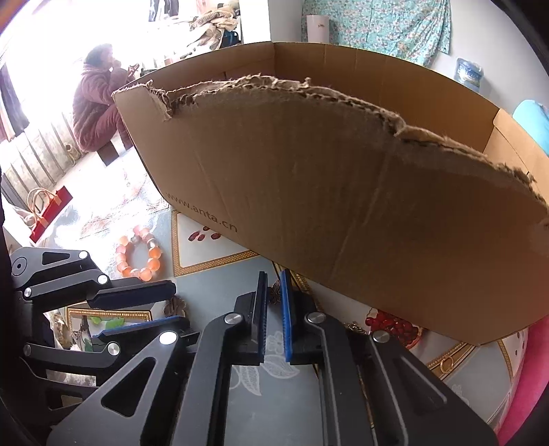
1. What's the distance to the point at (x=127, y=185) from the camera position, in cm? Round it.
It's 21 cm away.
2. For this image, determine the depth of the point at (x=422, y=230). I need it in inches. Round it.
Depth: 2 in.
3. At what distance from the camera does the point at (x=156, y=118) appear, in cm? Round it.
Estimated at 8 cm.
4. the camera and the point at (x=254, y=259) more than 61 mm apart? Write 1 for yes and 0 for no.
1
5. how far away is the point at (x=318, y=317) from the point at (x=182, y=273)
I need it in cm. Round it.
About 10 cm.
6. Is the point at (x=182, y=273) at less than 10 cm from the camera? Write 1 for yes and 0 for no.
0
